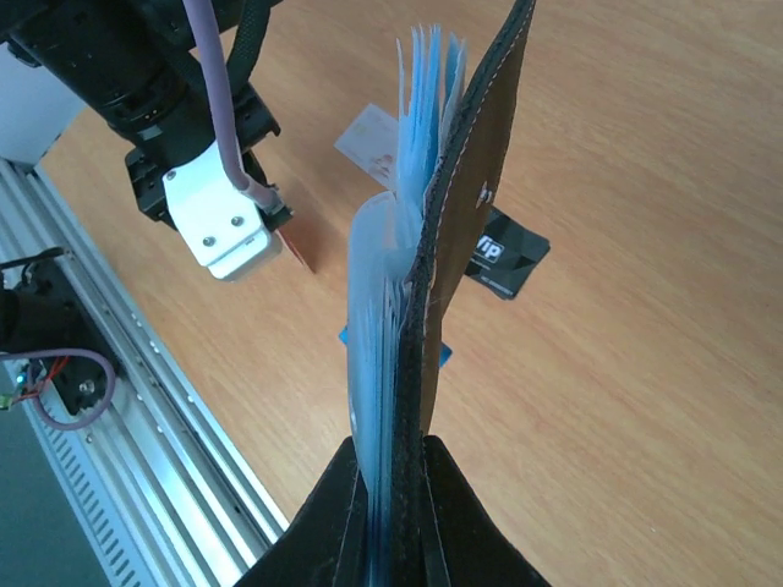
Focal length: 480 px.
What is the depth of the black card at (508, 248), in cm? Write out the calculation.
Real size ≈ 5.4 cm
Opposite edges: (486, 285), (522, 226)
Apparent size = √((522 - 486)² + (285 - 226)²) = 69 px
Distance from the camera = focal length · real size / apparent size = 480 · 5.4 / 69 = 37.6 cm
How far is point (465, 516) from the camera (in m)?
0.06
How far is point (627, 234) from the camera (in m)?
0.34
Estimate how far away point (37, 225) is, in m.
0.59
